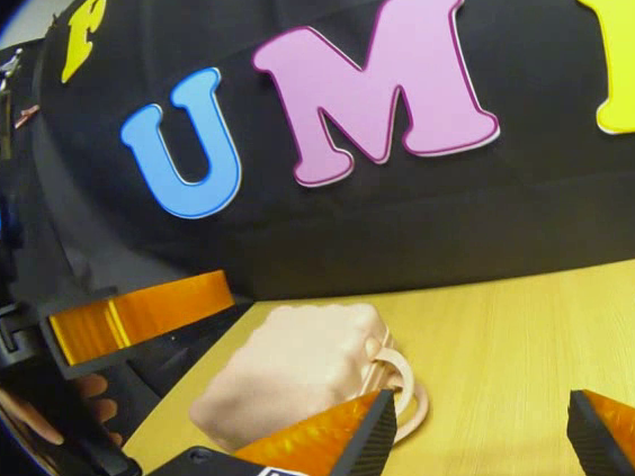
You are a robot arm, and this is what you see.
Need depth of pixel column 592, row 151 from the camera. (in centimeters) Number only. 41.9
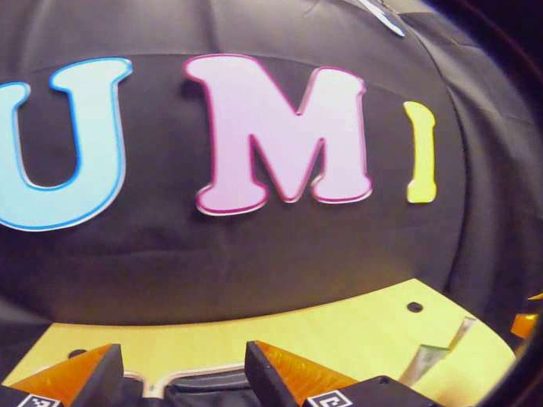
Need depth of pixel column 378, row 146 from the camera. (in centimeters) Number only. 52.4
